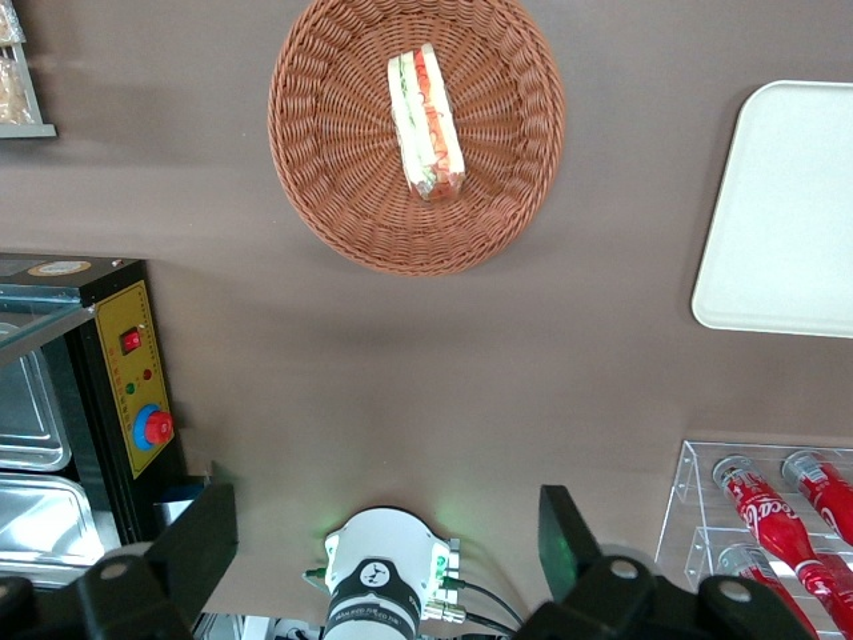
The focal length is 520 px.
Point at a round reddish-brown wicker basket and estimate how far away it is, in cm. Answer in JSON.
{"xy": [320, 160], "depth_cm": 56.7}
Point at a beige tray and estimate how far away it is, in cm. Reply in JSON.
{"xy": [787, 200], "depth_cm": 55.4}
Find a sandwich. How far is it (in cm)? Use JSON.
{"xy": [424, 123], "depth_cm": 46.8}
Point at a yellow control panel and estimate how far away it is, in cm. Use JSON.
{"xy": [135, 387], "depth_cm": 62.6}
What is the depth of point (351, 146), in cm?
56.0
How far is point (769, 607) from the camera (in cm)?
9.2
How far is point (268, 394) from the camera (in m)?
0.706
